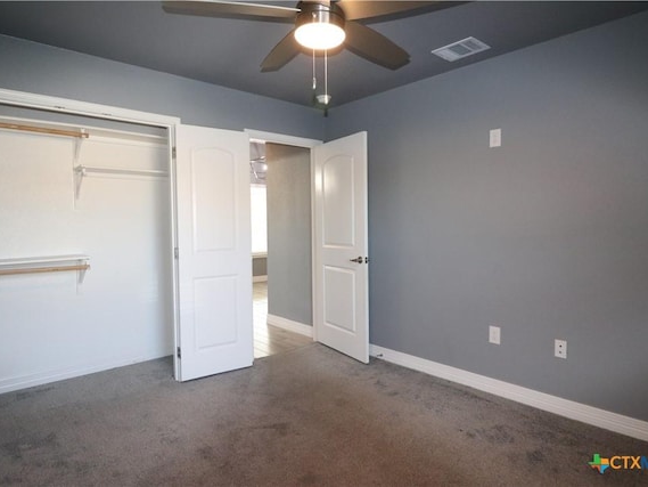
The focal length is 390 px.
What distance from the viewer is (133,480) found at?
1.97 m

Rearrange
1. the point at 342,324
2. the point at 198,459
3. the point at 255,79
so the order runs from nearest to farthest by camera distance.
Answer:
1. the point at 198,459
2. the point at 255,79
3. the point at 342,324

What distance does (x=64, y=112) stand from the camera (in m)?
2.90

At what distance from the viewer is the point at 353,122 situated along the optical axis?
3939 millimetres

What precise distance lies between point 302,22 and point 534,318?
2.38 m

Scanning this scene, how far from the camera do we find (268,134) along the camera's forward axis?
3.76 meters

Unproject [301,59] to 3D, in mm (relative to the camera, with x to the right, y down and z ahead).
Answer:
(-167, -1349, 2900)

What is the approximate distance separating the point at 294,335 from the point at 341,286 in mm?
1057

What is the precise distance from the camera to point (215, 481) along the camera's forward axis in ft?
6.45

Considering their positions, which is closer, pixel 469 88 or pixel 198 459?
pixel 198 459

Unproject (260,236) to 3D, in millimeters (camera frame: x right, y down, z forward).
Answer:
(-1439, -155, 8892)

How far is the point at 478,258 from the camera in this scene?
9.88 ft

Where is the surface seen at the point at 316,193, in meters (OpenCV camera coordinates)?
(-0.08, -0.52, 4.09)

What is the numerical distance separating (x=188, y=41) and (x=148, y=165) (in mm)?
1508

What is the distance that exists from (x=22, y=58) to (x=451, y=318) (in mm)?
3579

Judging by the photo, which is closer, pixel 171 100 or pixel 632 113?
pixel 632 113

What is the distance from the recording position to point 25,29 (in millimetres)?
2428

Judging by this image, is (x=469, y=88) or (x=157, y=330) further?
(x=157, y=330)

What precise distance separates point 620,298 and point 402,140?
199 centimetres

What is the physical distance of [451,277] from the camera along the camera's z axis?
3190 mm

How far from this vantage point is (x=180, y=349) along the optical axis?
320 centimetres

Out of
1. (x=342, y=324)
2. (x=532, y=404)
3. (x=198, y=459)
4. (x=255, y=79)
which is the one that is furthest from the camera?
(x=342, y=324)

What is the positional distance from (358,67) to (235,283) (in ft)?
6.69
